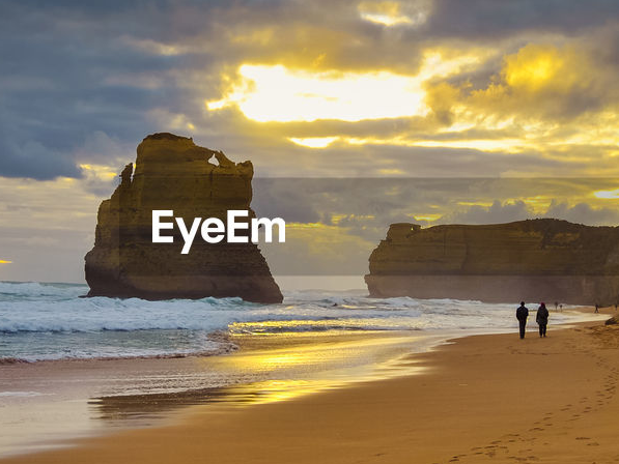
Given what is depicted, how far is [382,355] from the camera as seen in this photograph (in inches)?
873

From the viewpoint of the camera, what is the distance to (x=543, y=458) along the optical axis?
659 centimetres

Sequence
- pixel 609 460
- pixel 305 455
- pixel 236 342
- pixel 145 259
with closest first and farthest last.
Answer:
pixel 609 460
pixel 305 455
pixel 236 342
pixel 145 259

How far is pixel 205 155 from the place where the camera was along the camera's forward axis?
74065 millimetres

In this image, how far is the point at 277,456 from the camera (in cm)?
757

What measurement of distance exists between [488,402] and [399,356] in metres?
10.4

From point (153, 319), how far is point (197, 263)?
34668mm

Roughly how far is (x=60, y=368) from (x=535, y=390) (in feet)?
33.5

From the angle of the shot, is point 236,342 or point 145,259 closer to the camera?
point 236,342

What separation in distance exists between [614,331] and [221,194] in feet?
167

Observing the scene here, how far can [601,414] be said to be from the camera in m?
9.17

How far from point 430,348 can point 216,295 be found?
50.0 meters

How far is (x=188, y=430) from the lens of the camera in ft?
30.4

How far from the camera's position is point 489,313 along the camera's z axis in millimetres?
64823

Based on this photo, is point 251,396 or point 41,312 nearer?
point 251,396

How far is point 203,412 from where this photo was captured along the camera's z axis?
10.8 metres

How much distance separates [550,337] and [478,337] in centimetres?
284

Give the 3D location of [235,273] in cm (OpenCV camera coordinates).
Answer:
(-699, 399, 7405)

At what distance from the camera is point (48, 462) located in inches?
291

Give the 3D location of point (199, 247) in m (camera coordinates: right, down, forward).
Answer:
(-10.23, 1.40, 72.63)

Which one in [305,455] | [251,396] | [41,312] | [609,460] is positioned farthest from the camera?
[41,312]

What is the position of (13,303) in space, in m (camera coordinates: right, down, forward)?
(-17.62, 4.30, 46.70)

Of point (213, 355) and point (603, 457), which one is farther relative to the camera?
point (213, 355)
